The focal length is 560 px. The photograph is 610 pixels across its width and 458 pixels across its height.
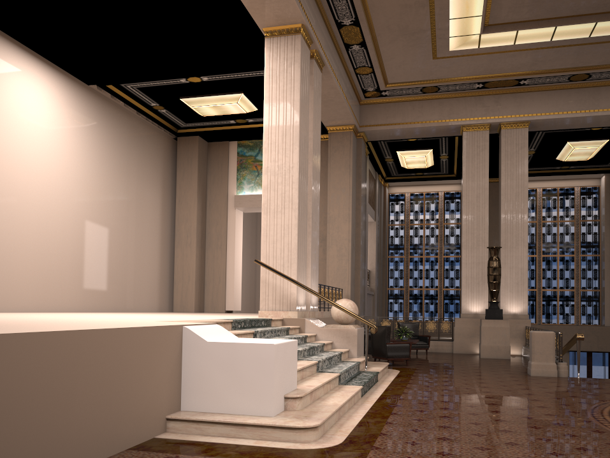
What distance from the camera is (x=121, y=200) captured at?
48.6ft

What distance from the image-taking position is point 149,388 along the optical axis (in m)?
4.67

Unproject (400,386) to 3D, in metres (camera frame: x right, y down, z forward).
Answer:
(1.43, 2.35, 8.21)

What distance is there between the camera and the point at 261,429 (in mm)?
4705

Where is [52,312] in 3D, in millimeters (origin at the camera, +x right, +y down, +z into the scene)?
(-5477, 1798, 12008)

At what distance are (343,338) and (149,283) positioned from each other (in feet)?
26.6

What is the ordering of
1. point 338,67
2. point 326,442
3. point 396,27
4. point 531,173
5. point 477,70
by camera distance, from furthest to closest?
point 531,173, point 477,70, point 338,67, point 396,27, point 326,442

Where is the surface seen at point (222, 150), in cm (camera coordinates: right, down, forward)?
(-258, -245, 1796)

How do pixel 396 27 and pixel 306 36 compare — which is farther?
pixel 396 27

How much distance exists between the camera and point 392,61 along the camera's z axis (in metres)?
14.5

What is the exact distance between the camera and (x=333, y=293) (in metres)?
14.2

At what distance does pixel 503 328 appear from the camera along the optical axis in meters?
13.7

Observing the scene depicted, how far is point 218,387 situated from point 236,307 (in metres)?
12.4

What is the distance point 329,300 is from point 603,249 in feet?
52.9

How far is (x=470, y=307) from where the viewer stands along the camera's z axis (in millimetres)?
15437

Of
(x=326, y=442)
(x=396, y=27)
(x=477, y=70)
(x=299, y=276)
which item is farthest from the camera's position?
(x=477, y=70)

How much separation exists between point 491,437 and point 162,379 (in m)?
3.02

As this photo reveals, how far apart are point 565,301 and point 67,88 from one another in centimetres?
1862

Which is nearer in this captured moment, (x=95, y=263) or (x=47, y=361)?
(x=47, y=361)

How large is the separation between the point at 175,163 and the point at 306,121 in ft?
26.2

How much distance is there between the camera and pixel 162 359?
491 cm

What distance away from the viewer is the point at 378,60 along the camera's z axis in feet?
46.9
